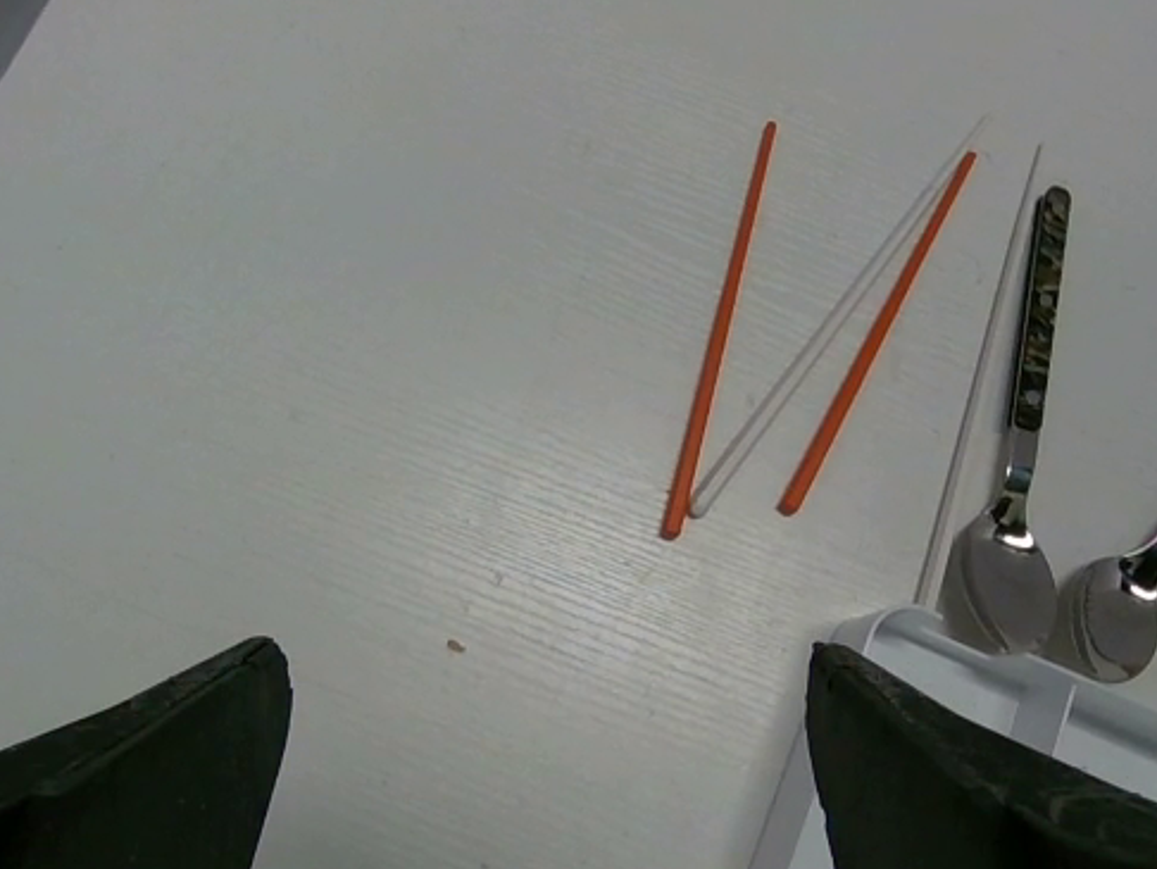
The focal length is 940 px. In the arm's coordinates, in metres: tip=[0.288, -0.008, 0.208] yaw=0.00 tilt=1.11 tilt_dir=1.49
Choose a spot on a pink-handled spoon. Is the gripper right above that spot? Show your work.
Pink-handled spoon: at (1110, 601)
Where the gripper would land: (476, 720)
Error right in the picture ≈ 0.243 m
Error up in the picture ≈ 0.047 m
Picture right, in the arm's axes = (cos(yaw), sin(yaw)) = (cos(0.00), sin(0.00)) = (1.000, 0.000)
Picture up, in the arm's axes = (-sin(yaw), cos(yaw)) = (0.000, 1.000)
Move = error right × picture right + error up × picture up = 0.243 × (1.000, 0.000) + 0.047 × (0.000, 1.000) = (0.243, 0.047) m
Goal = tip + move = (0.288, -0.008) + (0.243, 0.047) = (0.531, 0.039) m
Length of the move = √(0.243² + 0.047²) = 0.248 m
Lined up (within 0.02 m)? 0.248 ≥ 0.02, so no
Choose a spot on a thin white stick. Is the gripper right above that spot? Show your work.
Thin white stick: at (789, 382)
Where the gripper would land: (476, 720)
Error right in the picture ≈ 0.122 m
Error up in the picture ≈ 0.136 m
Picture right, in the arm's axes = (cos(yaw), sin(yaw)) = (cos(0.00), sin(0.00)) = (1.000, 0.000)
Picture up, in the arm's axes = (-sin(yaw), cos(yaw)) = (0.000, 1.000)
Move = error right × picture right + error up × picture up = 0.122 × (1.000, 0.000) + 0.136 × (0.000, 1.000) = (0.122, 0.136) m
Goal = tip + move = (0.288, -0.008) + (0.122, 0.136) = (0.410, 0.128) m
Length of the move = √(0.122² + 0.136²) = 0.183 m
Lined up (within 0.02 m)? 0.183 ≥ 0.02, so no
